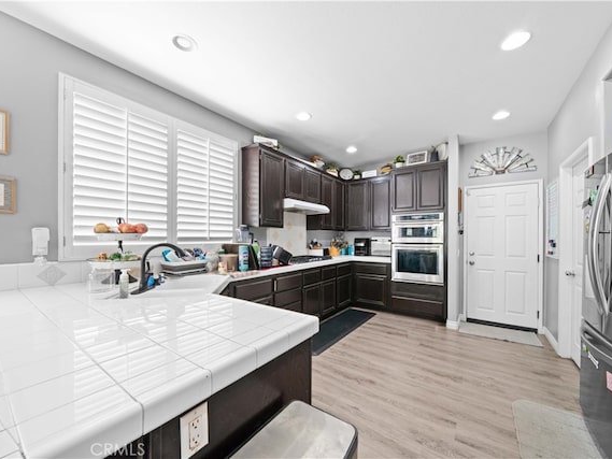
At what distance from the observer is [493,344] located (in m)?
2.90

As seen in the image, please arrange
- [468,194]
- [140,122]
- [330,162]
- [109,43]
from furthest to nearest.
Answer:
[330,162] → [468,194] → [140,122] → [109,43]

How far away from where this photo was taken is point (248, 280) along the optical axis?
2.54m

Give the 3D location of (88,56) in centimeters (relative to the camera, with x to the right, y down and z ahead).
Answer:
(-171, -136, 206)

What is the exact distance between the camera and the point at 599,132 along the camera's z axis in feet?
5.79

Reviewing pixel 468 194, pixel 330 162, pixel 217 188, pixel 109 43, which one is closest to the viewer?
pixel 109 43

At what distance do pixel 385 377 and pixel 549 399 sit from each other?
1213 mm

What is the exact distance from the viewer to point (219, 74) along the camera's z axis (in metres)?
2.27

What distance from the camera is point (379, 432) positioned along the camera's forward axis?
1626 mm

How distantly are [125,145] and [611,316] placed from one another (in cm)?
348

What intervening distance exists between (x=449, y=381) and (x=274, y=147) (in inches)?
123

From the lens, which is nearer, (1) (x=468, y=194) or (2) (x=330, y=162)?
(1) (x=468, y=194)

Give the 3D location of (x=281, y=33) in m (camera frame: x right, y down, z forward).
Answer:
(-0.17, -1.37, 1.79)

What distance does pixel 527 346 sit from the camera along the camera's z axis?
9.27 feet

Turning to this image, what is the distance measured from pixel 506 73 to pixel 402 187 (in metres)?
2.02

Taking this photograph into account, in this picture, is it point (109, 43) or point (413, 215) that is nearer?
point (109, 43)

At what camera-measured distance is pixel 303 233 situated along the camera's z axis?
14.4ft

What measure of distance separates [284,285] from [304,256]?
1288mm

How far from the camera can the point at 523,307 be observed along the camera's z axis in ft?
11.1

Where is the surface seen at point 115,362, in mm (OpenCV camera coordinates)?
(-510, 358, 699)

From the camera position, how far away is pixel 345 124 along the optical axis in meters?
3.22

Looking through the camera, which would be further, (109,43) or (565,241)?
(565,241)

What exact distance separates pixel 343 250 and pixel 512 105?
3.21 meters
